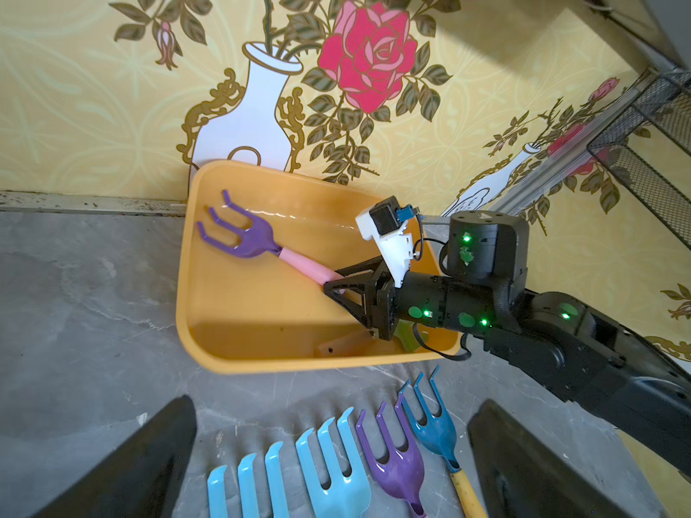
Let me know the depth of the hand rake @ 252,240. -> Around 38 cm
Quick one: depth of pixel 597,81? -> Around 51 cm
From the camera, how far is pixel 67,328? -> Around 25 cm
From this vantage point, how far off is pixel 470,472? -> Around 39 cm
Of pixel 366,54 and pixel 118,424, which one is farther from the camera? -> Pixel 366,54
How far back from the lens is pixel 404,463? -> Around 34 cm
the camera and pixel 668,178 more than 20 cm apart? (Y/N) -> Y
